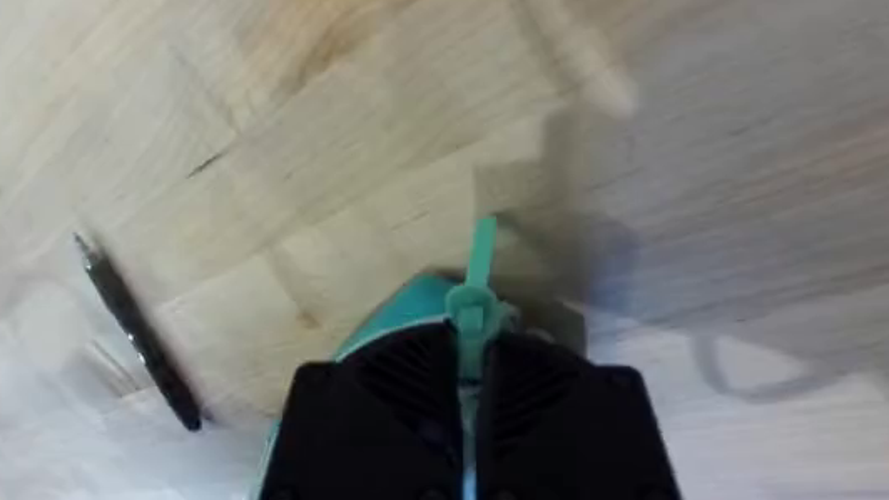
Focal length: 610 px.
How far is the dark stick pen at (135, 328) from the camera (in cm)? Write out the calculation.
Actual size ≈ 14.1 cm
Edge pixels: (79, 236), (197, 429)
Size in pixels = √((197 − 79)² + (429 − 236)²) = 226 px
Depth = focal length × actual size ÷ size in pixels = 610 × 14.1 ÷ 226 = 38.1 cm
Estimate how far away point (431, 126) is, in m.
0.211
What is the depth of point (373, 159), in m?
0.229
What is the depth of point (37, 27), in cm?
26.3
